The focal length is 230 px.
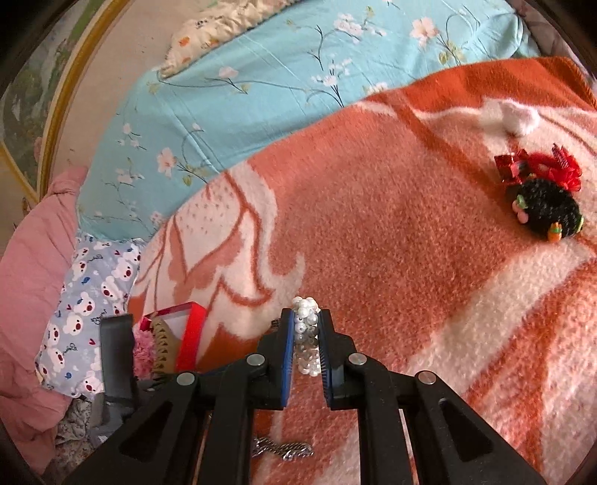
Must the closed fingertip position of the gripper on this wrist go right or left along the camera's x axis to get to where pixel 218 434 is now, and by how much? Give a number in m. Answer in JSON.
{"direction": "left", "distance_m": 0.023}

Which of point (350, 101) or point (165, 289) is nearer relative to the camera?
point (350, 101)

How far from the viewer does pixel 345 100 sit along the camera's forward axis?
32.4cm

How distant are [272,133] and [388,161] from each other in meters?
0.23

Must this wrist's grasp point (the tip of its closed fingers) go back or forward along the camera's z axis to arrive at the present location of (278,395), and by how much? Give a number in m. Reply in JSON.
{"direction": "back", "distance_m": 0.066}

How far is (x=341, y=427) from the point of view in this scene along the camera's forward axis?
0.13m

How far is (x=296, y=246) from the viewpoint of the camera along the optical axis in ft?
0.94

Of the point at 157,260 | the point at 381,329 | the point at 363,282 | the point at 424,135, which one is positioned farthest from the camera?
the point at 157,260

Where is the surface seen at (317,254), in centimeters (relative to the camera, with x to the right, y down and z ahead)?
(1.6, -0.2, 26.0)

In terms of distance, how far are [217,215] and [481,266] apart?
0.42m

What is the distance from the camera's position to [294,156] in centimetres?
34.0

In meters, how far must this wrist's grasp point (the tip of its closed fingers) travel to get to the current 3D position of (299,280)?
0.13

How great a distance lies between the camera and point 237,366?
0.07 meters

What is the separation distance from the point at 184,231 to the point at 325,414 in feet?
1.50

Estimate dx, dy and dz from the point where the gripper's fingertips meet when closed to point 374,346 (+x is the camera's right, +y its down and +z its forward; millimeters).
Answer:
(53, 31, 28)

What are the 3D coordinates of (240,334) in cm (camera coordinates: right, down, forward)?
(-7.9, 9.9, 27.5)

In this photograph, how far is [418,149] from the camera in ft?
0.76

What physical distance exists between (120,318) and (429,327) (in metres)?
0.21

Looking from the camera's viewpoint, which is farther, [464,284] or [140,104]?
[140,104]

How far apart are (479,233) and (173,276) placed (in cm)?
50.6

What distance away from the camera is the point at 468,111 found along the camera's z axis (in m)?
0.20

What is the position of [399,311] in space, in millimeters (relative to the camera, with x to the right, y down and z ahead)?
(73, 42, 160)

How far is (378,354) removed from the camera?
152mm

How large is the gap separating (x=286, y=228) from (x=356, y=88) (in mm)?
272

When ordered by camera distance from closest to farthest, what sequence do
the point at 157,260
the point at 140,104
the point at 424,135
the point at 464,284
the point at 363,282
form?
the point at 464,284, the point at 363,282, the point at 424,135, the point at 140,104, the point at 157,260

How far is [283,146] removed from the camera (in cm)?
34.1

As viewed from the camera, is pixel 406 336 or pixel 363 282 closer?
pixel 406 336
